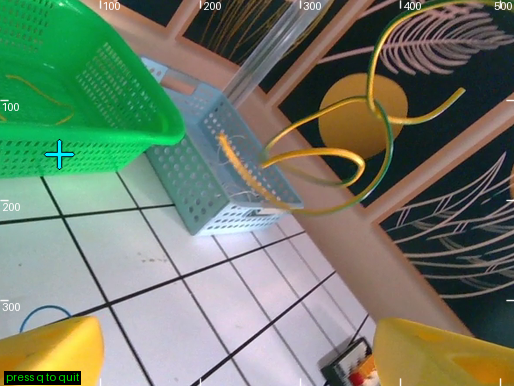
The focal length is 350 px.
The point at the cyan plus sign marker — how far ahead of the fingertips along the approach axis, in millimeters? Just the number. 236
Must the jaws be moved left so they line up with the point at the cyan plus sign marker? yes
